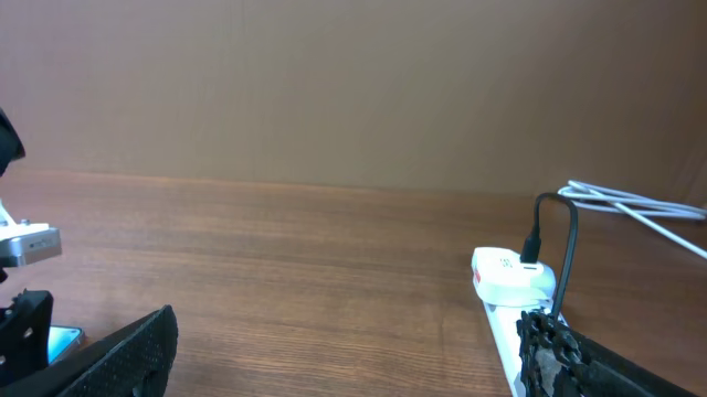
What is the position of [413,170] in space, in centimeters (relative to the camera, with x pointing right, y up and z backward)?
(11.0, 4.7, -61.9)

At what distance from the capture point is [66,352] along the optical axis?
0.986 ft

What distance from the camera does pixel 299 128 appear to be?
0.605 meters

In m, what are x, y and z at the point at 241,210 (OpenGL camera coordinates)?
(-0.168, -0.020, -0.556)

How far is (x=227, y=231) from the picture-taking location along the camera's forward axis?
49.7 cm

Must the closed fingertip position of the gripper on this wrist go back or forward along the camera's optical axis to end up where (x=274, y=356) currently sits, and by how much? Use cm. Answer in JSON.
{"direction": "forward", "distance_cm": 21.5}

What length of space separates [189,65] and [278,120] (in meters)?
0.166

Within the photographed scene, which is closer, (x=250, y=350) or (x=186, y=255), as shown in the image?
(x=250, y=350)

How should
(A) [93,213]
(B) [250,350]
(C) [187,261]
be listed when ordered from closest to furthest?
(B) [250,350] → (C) [187,261] → (A) [93,213]

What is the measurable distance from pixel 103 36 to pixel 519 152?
70.1 centimetres

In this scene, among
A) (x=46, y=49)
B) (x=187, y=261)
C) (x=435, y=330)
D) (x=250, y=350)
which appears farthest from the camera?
(x=46, y=49)

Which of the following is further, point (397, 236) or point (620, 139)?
point (620, 139)

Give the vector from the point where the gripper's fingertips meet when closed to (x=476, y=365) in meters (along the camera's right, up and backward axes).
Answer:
(0.109, -0.110, -0.211)

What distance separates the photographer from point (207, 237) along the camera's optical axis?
481 millimetres

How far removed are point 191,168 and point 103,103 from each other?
181 mm

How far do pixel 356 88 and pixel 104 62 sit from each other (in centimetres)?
42.0

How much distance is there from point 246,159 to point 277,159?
5.7 centimetres

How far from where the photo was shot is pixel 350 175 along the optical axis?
63.5 centimetres

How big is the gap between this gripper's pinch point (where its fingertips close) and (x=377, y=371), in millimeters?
233

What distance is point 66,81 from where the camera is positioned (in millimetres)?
607

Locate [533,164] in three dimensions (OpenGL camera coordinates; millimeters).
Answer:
(306, 55, -596)

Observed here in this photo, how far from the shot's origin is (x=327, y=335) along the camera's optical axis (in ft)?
1.090

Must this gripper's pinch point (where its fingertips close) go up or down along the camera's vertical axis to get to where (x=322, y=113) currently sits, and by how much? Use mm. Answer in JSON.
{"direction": "up", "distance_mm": 174}

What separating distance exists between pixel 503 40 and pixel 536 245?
332mm

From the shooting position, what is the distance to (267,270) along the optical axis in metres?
0.419

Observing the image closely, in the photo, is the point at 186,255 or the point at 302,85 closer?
the point at 186,255

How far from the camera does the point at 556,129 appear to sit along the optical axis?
1.861 feet
